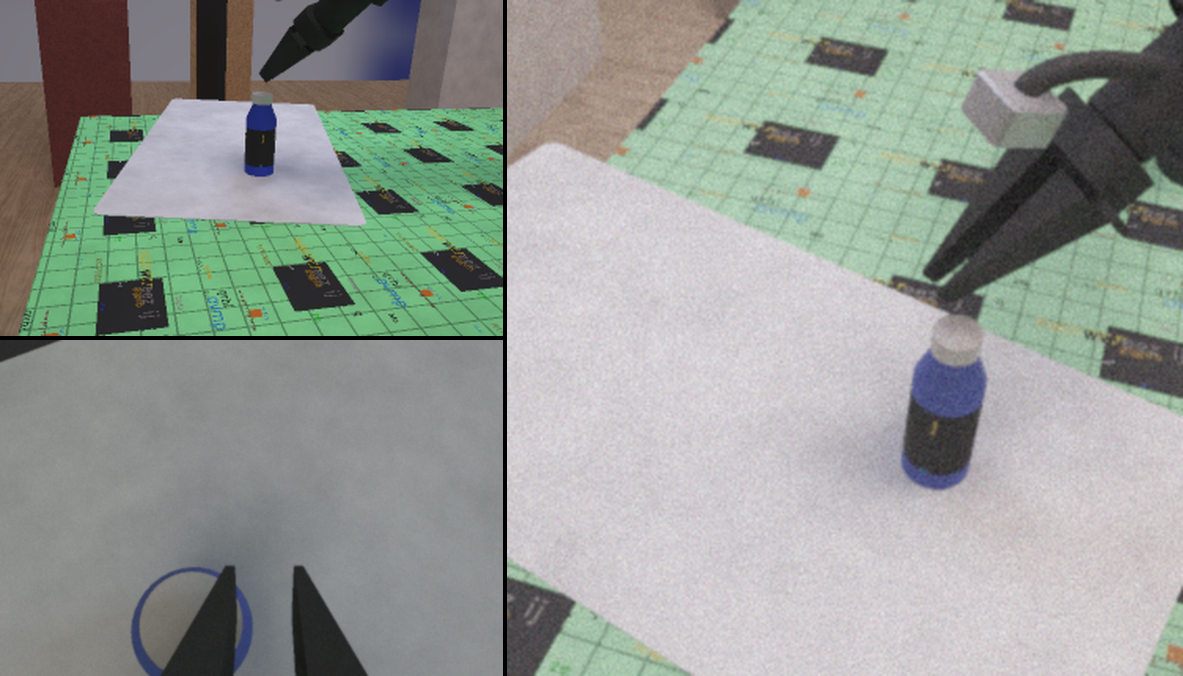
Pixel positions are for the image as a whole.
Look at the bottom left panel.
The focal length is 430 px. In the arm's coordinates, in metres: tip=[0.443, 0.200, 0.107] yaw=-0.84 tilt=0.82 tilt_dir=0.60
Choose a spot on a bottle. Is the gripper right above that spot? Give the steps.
Bottle: at (177, 616)
Where the gripper would land if it went straight down: (244, 606)
Gap right in the image ~ -0.023 m
Gap up in the image ~ -0.006 m
Image right, in the arm's axes = (cos(yaw), sin(yaw)) = (cos(-0.84), sin(-0.84)) = (0.667, -0.745)
Image up, in the arm's axes = (-sin(yaw), cos(yaw)) = (0.745, 0.667)
Move = gap right * image right + gap up * image up = -0.023 * (0.667, -0.745) + (-0.006) * (0.745, 0.667) = (-0.020, 0.013) m
New position = tip + move = (0.443, 0.200) + (-0.020, 0.013) = (0.423, 0.213) m
Distance to move = sqrt((-0.020)**2 + 0.013**2) = 0.024 m
Lined up (within 0.02 m)? 0.024 >= 0.02, so no
